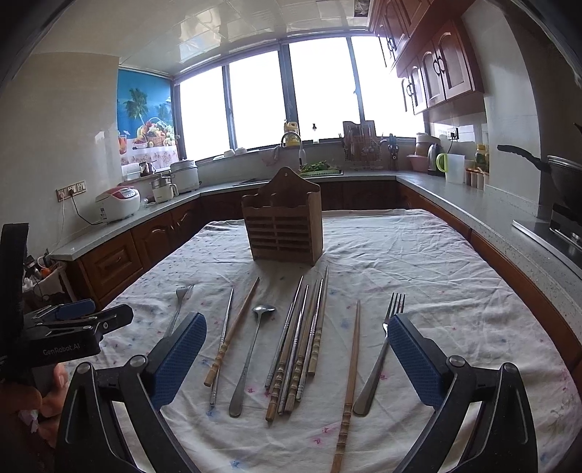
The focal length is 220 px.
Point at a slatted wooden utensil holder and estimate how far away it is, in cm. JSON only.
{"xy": [282, 215], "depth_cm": 41.2}
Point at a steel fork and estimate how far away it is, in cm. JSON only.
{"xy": [362, 404], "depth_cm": 16.3}
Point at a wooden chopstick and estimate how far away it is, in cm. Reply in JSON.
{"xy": [243, 311], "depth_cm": 31.7}
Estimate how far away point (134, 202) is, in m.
1.14
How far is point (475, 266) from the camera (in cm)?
32.5
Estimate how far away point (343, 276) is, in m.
0.38
